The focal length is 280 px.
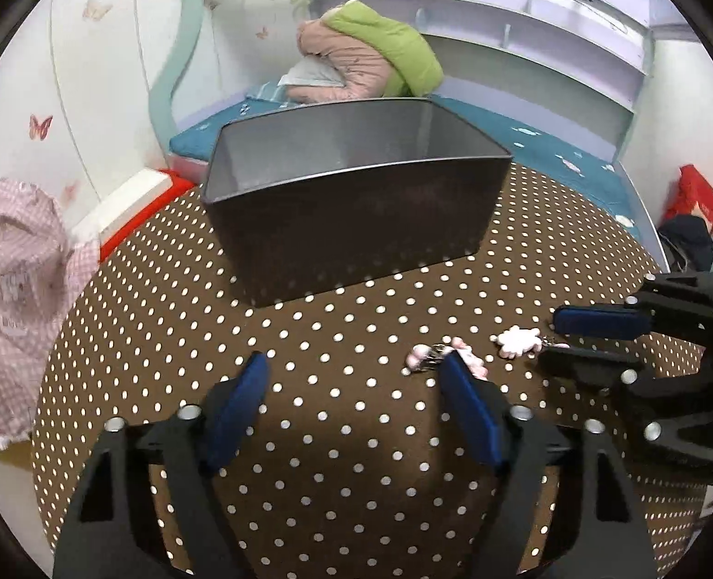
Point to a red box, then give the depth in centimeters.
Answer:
[138, 213], 78.1 centimeters

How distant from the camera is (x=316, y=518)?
83 mm

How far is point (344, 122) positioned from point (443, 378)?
0.16 meters

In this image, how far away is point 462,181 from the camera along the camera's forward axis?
4.51 inches

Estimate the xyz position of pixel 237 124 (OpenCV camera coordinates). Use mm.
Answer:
(-73, -100, 139)

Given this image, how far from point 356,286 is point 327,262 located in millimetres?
26

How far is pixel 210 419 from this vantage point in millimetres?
68

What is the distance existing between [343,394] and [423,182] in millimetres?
95

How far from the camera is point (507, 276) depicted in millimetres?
154

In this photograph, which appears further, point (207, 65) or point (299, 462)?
point (207, 65)

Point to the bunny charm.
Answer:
(470, 355)

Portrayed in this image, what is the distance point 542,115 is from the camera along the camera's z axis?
3.342 feet

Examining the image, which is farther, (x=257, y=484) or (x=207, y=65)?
(x=207, y=65)

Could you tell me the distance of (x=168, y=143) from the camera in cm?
96.5

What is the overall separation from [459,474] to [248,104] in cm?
159.6

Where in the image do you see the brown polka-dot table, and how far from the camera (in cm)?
(335,447), 10.2 cm

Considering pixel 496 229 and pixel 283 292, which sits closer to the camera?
pixel 283 292

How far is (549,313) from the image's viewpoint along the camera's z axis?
5.42 inches

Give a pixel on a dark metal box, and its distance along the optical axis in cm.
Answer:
[355,231], 12.1 cm

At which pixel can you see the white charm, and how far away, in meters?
(518, 339), 0.121 meters

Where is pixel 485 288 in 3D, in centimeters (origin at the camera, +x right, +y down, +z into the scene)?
(7.3, 0.0, 14.9)

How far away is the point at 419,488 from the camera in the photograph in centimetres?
9.0
